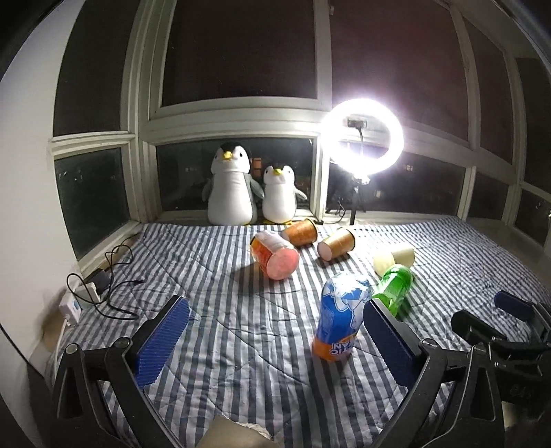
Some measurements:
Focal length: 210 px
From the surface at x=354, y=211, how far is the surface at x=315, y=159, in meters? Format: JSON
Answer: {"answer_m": 0.241}
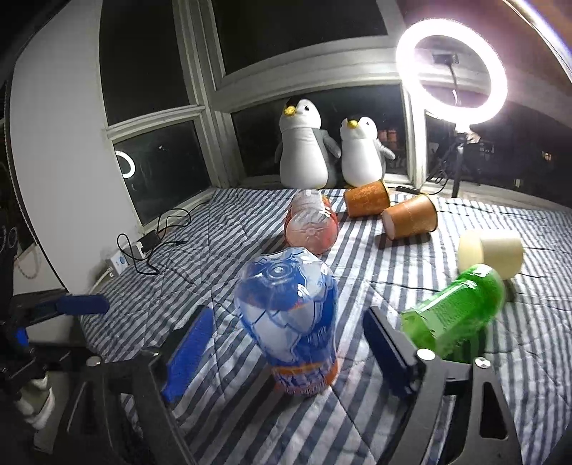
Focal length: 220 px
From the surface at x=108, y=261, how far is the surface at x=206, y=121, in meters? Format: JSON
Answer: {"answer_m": 0.641}
